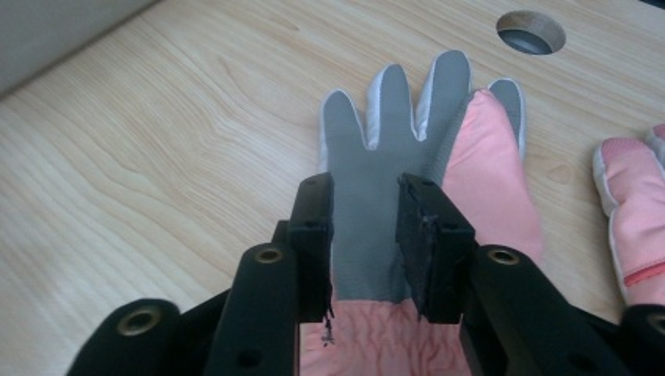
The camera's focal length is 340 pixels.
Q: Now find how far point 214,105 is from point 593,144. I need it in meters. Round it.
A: 0.24 meters
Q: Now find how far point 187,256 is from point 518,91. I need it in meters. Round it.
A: 0.20 meters
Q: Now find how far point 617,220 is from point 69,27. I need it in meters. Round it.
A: 0.35 meters
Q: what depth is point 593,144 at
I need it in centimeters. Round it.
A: 21 centimeters
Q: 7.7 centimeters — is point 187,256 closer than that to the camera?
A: no
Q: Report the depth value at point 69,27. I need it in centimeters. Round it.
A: 23 centimeters
